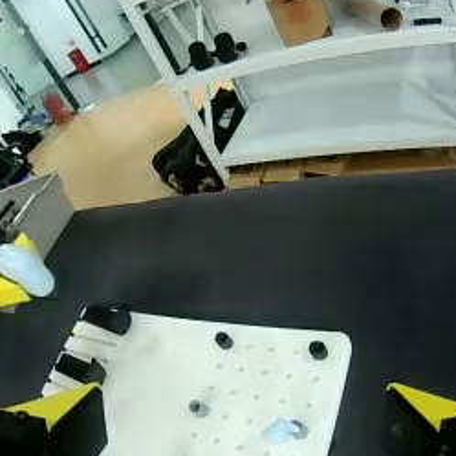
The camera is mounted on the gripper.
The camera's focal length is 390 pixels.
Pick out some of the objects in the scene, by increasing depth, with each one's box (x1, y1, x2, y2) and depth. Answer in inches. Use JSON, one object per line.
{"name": "black dumbbell", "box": [214, 33, 245, 64], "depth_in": 51.7}
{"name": "cardboard box", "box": [300, 156, 348, 179], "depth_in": 61.8}
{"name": "cardboard box", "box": [262, 161, 300, 185], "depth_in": 65.1}
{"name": "cardboard box", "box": [229, 168, 264, 189], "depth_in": 68.5}
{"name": "black backpack", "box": [152, 90, 245, 194], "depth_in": 70.8}

